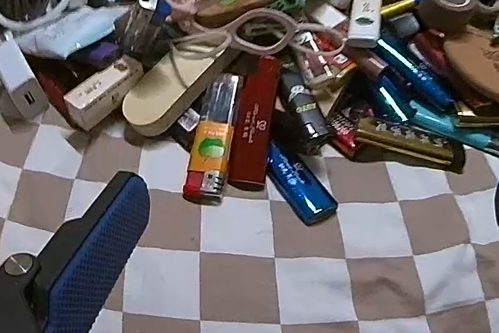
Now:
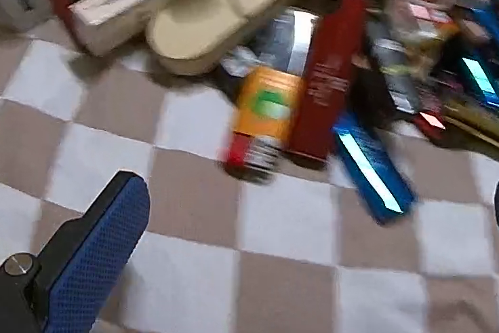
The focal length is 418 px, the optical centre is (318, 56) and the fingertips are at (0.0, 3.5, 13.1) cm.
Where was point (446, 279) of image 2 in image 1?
[365, 261]
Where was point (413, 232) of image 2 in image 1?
[334, 228]
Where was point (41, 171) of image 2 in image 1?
[59, 216]
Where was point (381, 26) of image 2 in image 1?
[295, 75]
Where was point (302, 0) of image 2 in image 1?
[230, 66]
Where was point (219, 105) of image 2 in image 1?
[179, 153]
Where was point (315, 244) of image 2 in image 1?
[258, 243]
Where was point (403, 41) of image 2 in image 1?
[310, 85]
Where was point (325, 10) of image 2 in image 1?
[248, 71]
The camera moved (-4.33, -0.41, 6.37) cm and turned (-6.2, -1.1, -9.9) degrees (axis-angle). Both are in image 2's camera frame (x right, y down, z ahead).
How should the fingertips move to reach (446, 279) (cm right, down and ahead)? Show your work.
In image 1: (365, 261)
Lens distortion: too large to triangulate
Depth ≈ 16.0 cm
Right of the camera ≈ 5.7 cm
Down from the camera ≈ 9.9 cm
Offset = (right, down, depth) - fingertips = (5.7, 9.9, 16.0) - (0.0, 3.5, 13.1) = (5.7, 6.4, 2.9) cm
Would closing now pinch that exact spot? no
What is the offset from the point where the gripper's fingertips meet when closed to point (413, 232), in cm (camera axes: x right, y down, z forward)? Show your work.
In image 1: (334, 228)
Lens distortion: too large to triangulate
Depth ≈ 17.2 cm
Right of the camera ≈ 4.2 cm
Down from the camera ≈ 7.8 cm
Offset = (right, down, depth) - fingertips = (4.2, 7.8, 17.2) - (0.0, 3.5, 13.1) = (4.2, 4.3, 4.1) cm
Would closing now pinch that exact spot? no
